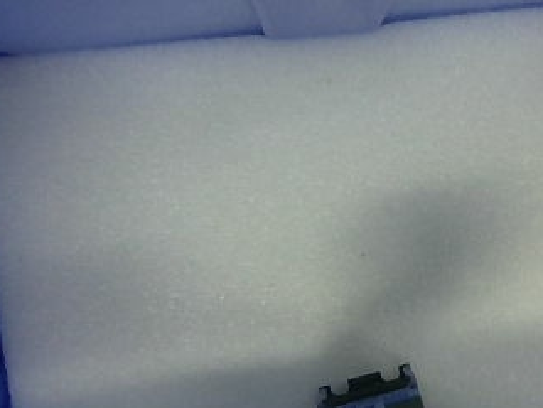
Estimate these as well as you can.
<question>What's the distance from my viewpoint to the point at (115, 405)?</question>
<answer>24.9 cm</answer>
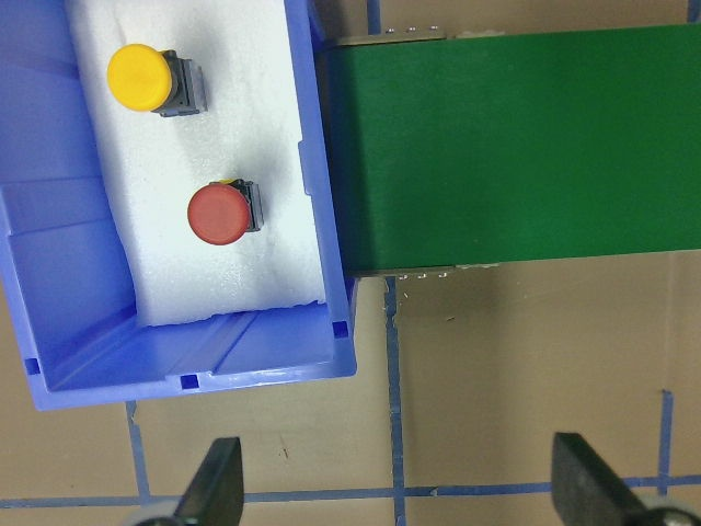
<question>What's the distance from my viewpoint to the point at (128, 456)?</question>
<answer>46.9 cm</answer>
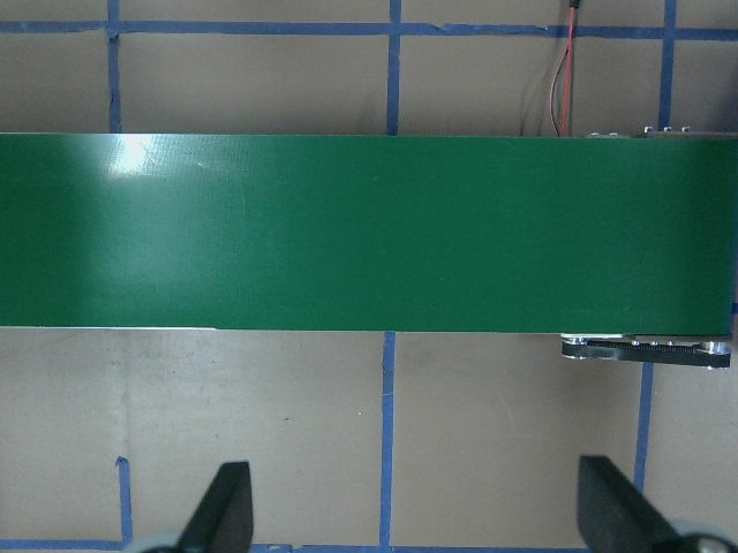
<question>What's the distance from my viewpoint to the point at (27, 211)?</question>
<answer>40.4 cm</answer>
